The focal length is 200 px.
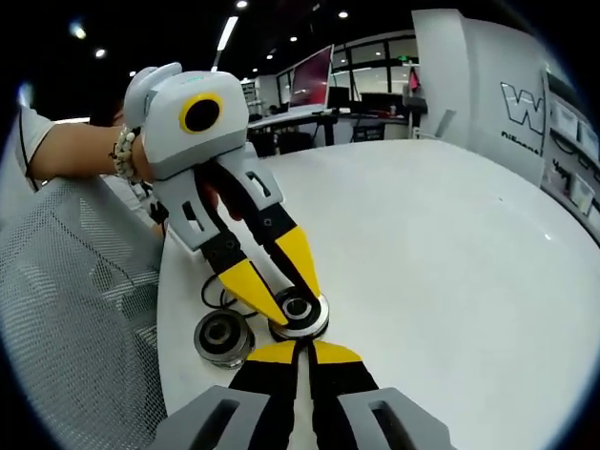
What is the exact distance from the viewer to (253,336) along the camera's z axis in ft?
0.41

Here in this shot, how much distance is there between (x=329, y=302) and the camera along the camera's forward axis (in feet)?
0.48

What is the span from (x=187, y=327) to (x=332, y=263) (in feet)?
0.47

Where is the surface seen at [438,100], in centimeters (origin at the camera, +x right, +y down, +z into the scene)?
(132.5, -125.5, 134.3)

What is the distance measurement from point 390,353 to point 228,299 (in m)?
0.14

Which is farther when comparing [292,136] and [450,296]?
[292,136]

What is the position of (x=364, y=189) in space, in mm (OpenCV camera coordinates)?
(100, -57, 299)

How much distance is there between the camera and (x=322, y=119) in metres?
0.58

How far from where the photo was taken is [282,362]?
0.07 m

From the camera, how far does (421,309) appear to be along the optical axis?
0.414 ft

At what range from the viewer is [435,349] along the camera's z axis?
97 mm

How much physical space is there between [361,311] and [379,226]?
11.3 centimetres

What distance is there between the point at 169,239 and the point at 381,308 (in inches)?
11.09

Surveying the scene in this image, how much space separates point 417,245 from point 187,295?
238 mm

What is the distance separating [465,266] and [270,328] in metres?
0.19

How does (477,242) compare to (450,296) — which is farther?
(477,242)

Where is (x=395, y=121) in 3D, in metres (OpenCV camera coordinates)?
(0.972, -1.093, 1.728)

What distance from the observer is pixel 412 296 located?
13.8cm

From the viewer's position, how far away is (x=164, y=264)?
20.7 cm

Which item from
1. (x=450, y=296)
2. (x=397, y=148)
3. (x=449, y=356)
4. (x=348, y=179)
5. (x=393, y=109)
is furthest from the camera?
(x=393, y=109)

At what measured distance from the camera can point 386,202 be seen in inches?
10.28

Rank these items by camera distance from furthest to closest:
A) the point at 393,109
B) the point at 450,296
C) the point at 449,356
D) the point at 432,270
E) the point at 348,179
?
the point at 393,109 > the point at 348,179 > the point at 432,270 > the point at 450,296 > the point at 449,356
